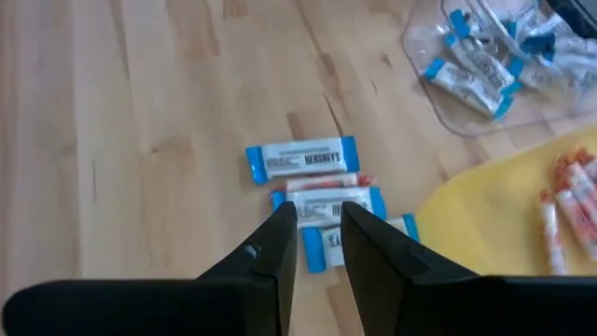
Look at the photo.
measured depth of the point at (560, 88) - 0.33m
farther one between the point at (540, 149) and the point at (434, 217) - the point at (540, 149)
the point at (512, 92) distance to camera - 0.32m
